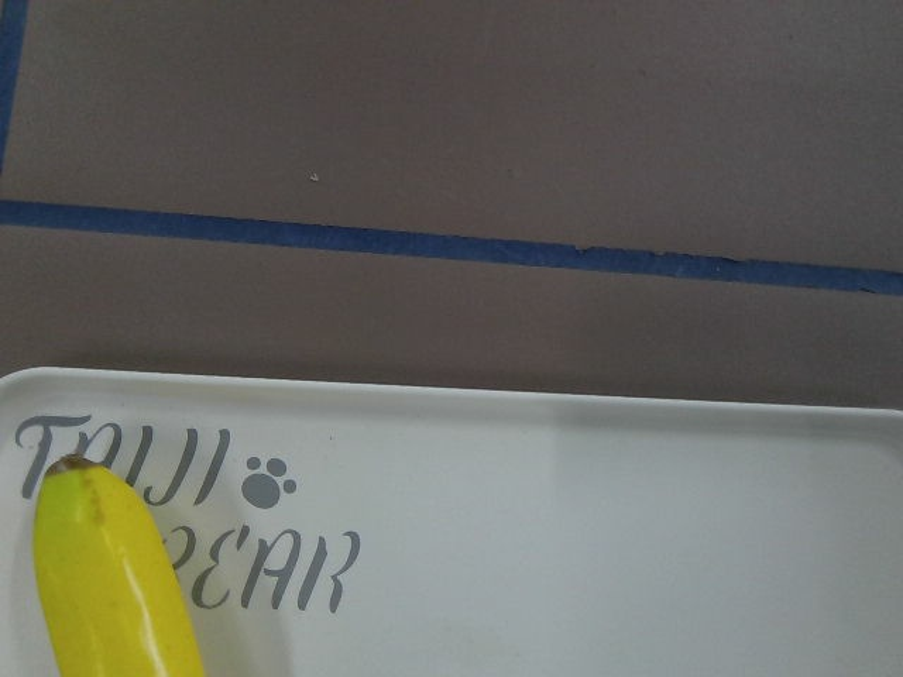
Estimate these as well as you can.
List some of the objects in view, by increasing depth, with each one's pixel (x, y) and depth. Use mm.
yellow banana: [109, 590], 207 mm
white tray: [335, 531], 245 mm

